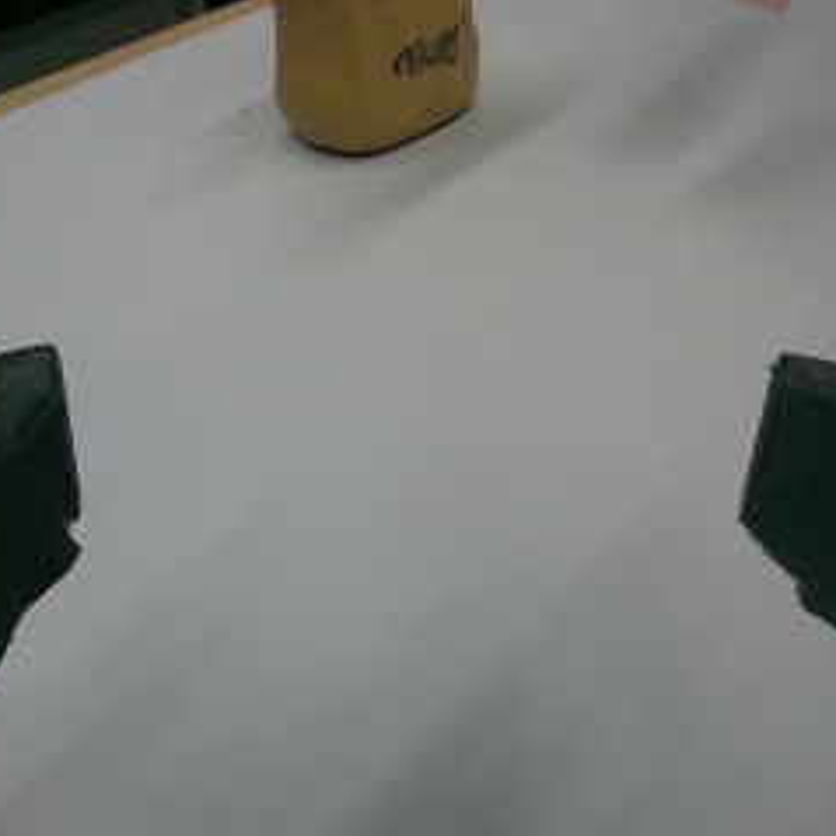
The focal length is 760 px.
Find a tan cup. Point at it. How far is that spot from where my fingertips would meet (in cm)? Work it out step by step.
Where the fingertips would meet: pixel (424, 430), depth: about 11.2 cm
Tan cup: pixel (376, 68), depth: about 27.7 cm
Ahead = object depth - fingertip depth = 27.7 - 11.2 = 16.5 cm
Right of the fingertips: about -0.3 cm
Down from the fingertips: about -13.0 cm
Total distance = sqrt(ahead^2 + right^2 + down^2) = sqrt(16.5^2 + (-0.3)^2 + (-13.0)^2) = 21.0 cm
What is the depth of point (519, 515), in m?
0.167
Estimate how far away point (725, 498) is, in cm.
16.4
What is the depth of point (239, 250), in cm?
26.4
